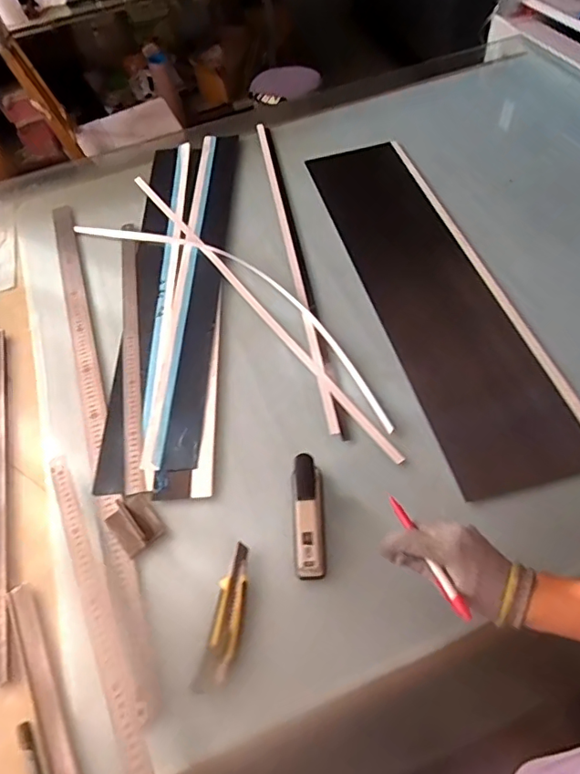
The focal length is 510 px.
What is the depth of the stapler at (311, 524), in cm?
65.7
